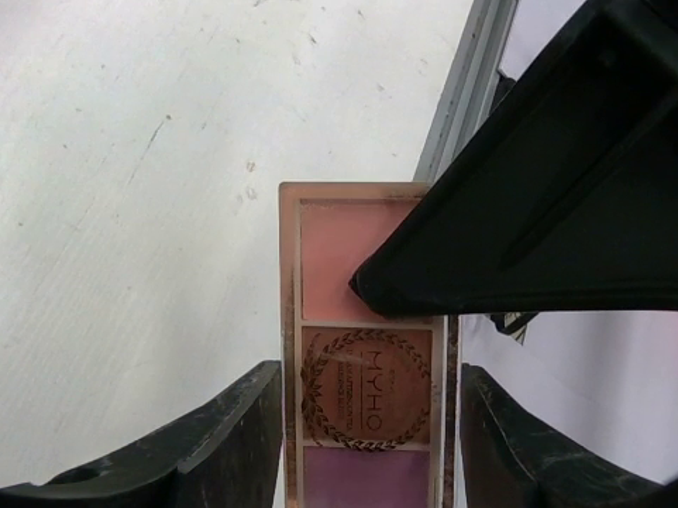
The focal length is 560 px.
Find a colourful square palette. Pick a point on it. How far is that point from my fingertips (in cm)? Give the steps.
Where the fingertips would meet: pixel (372, 378), depth ≈ 14.9 cm
Colourful square palette: pixel (370, 380), depth ≈ 14.2 cm
Forward = object depth − fingertip depth = 14.2 − 14.9 = -0.7 cm
Right of the fingertips ≈ 0.0 cm
Down from the fingertips ≈ 0.0 cm
Total distance = √(forward² + right² + down²) = √((-0.7)² + 0.0² + 0.0²) = 0.7 cm
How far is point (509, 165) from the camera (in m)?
0.116
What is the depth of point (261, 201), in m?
0.310
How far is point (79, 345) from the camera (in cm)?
24.3
